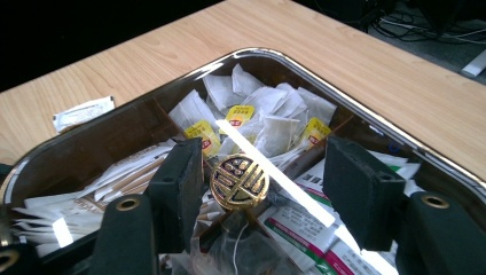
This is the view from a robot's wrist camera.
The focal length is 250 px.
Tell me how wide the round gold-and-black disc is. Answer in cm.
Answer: 3.1
